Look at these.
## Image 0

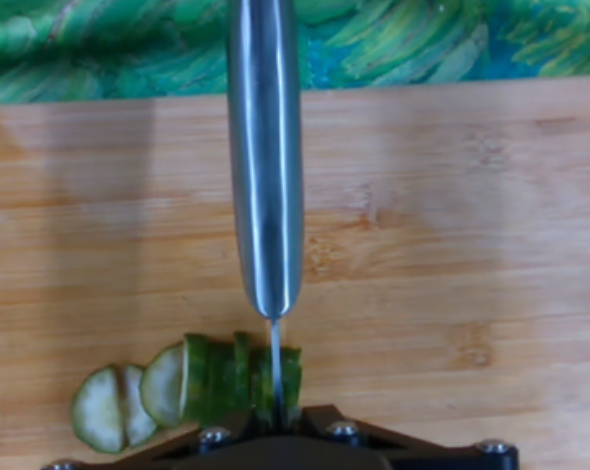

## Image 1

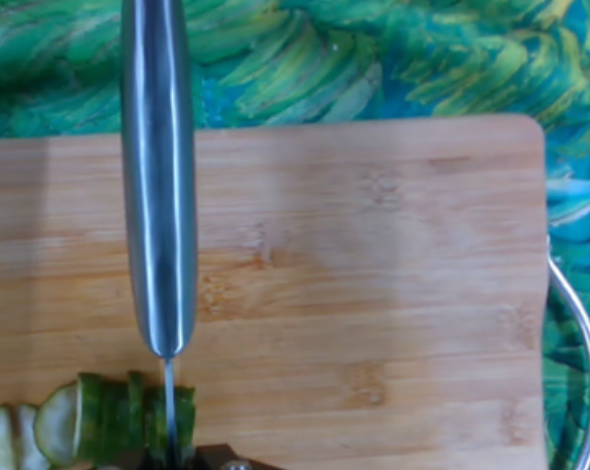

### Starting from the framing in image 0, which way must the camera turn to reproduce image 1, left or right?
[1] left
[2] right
2

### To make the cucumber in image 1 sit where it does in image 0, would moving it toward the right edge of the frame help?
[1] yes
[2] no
1

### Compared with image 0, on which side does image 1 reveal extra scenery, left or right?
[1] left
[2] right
2

